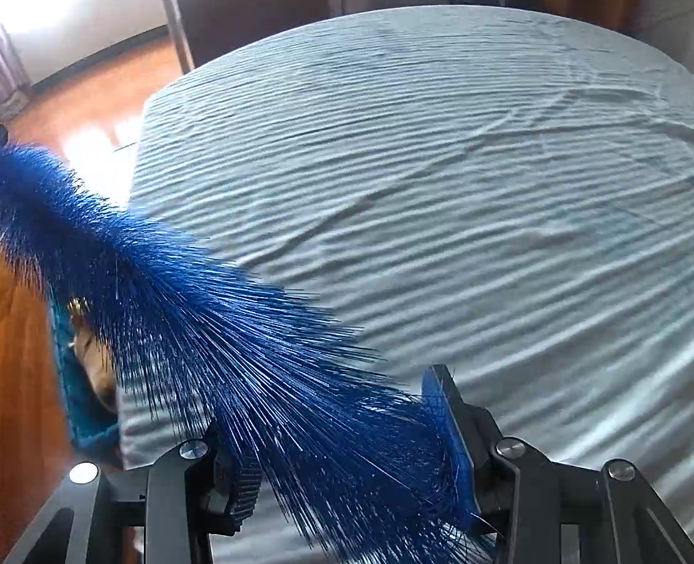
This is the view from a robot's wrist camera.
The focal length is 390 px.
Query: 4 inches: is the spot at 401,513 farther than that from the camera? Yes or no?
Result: no
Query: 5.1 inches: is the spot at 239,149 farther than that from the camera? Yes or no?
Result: yes
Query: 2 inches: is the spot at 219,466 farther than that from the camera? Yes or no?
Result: yes
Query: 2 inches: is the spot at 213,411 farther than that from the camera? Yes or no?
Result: yes
